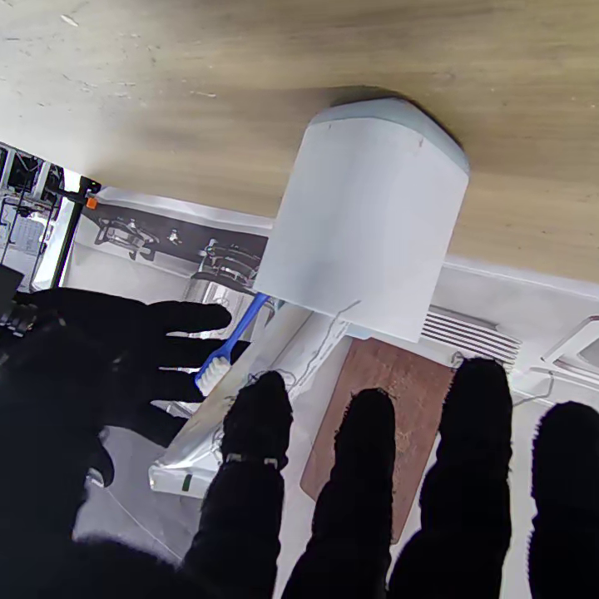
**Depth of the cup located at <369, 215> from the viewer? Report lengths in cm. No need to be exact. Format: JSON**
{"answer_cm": 22}

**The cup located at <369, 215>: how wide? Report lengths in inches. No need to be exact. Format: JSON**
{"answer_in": 4}

